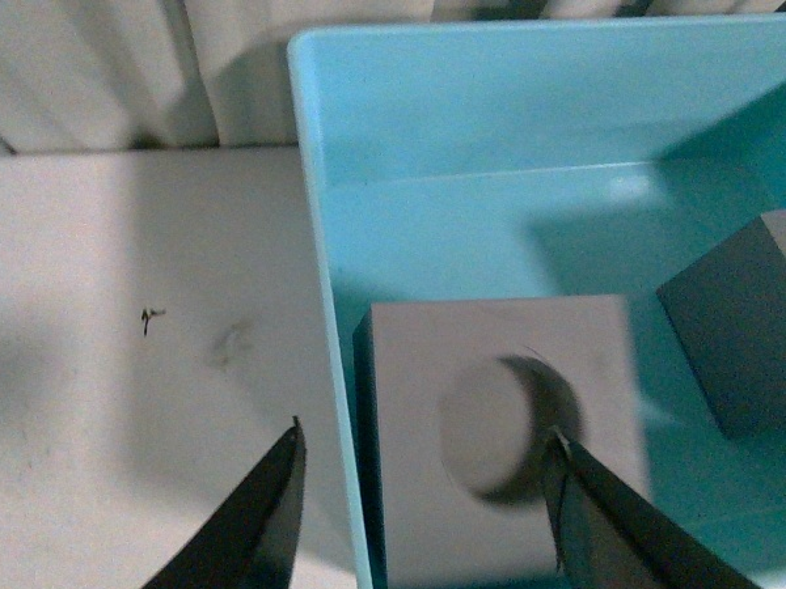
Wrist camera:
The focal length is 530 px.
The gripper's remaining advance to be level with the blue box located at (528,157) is 251 mm.
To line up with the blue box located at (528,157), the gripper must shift right.
